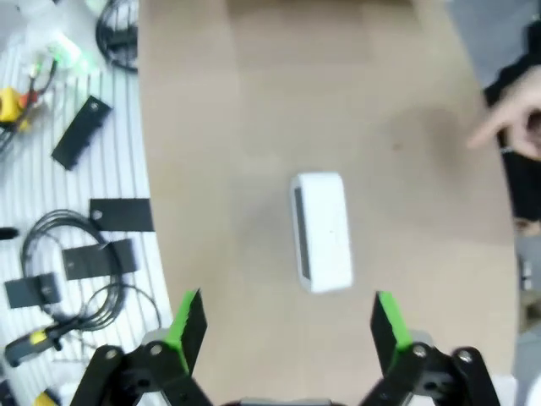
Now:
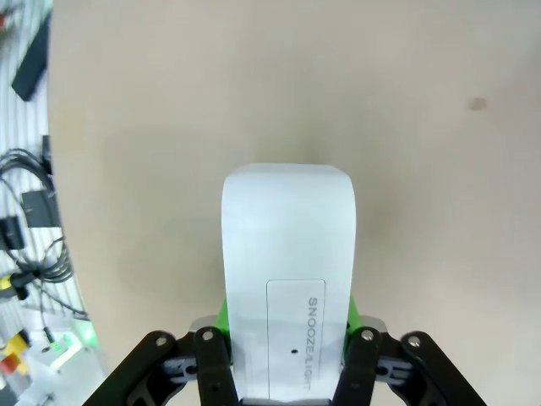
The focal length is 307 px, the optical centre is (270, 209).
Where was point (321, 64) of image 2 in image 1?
[318, 139]
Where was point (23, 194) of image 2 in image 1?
[64, 251]
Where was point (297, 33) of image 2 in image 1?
[305, 124]
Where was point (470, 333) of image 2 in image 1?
[429, 277]
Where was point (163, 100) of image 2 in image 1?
[237, 161]
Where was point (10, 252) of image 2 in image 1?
[44, 307]
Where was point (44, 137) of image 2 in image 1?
[90, 200]
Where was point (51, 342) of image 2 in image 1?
hidden
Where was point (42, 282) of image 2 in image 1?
[81, 331]
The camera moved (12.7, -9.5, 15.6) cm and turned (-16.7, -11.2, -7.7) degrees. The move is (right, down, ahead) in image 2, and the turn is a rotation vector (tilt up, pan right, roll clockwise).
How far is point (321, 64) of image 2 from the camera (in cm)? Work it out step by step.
Match in image 1: (318, 139)
Lens distortion: too large to triangulate
Depth ≈ 19.1 cm
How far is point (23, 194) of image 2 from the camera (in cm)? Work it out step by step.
Match in image 1: (64, 251)
Lens distortion: too large to triangulate
Depth ≈ 39.4 cm
